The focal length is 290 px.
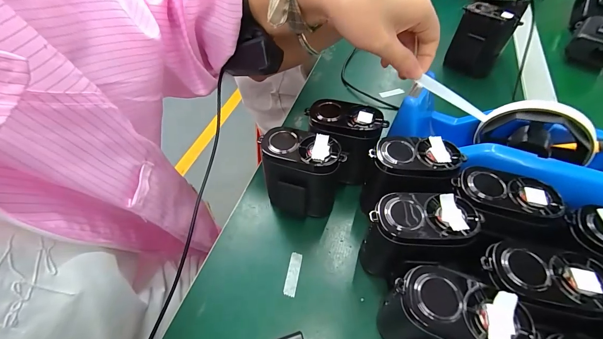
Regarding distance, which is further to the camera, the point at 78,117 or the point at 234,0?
the point at 234,0

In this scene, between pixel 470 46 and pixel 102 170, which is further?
pixel 470 46

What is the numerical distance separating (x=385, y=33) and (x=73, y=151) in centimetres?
23.6

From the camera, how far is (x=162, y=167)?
257mm

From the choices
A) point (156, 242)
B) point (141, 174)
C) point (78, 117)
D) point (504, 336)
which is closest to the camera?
point (504, 336)

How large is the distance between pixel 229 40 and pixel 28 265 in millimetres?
221

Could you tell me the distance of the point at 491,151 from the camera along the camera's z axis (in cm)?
23.7

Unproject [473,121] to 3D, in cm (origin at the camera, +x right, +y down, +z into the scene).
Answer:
(17.1, -4.8, 28.4)

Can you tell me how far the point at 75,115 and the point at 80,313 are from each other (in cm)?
12.5

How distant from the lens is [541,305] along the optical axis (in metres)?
0.17

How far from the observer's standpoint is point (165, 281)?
0.34m

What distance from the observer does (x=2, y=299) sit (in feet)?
0.47

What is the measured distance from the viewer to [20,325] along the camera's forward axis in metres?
0.15

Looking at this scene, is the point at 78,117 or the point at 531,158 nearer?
the point at 78,117

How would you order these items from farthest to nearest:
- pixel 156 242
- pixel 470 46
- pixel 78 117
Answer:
pixel 470 46, pixel 156 242, pixel 78 117

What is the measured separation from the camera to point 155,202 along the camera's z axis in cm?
24.7

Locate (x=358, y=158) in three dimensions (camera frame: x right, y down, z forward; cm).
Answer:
(5.3, -1.0, 26.6)

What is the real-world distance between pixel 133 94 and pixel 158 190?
0.274 ft

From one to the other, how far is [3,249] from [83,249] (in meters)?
0.05

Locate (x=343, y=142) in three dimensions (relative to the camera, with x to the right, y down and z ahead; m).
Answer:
(0.037, -0.024, 0.252)

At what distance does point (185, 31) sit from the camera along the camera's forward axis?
0.870ft

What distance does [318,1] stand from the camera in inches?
9.00

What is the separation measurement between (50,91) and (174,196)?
0.14m
